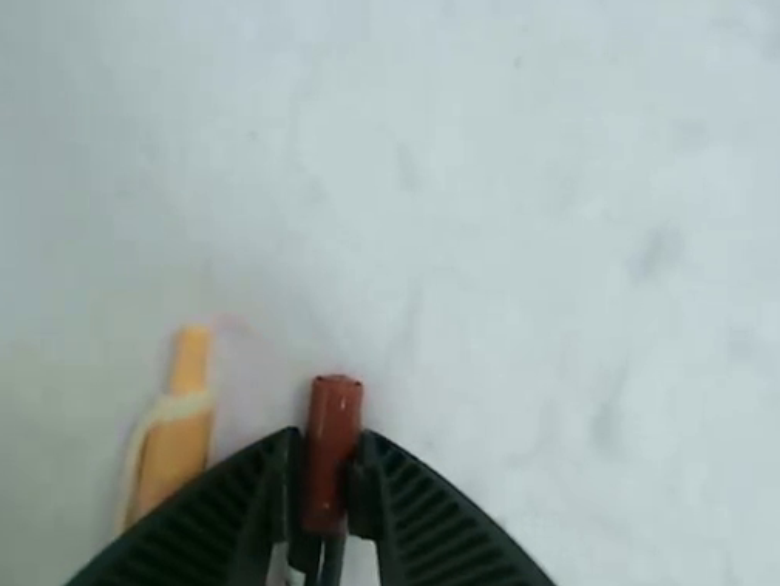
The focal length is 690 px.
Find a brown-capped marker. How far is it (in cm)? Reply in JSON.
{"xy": [334, 430], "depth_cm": 13.1}
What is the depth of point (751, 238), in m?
0.135
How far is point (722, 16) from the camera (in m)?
0.129
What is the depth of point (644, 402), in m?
0.141
